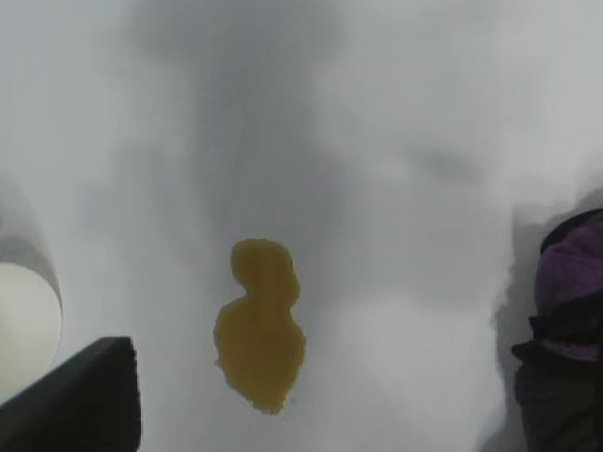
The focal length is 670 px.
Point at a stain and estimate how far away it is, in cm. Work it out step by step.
Pixel: (261, 342)
Edges: (260, 239), (260, 410)
Span in the image = 410 - 239 = 171 px
Actual span ≈ 7.3 cm
Distance = focal length · actual span / span in the image = 670 · 7.3 / 171 = 28.6 cm
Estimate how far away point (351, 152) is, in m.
0.279
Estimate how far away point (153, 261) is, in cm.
30.9
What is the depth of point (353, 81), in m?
0.280
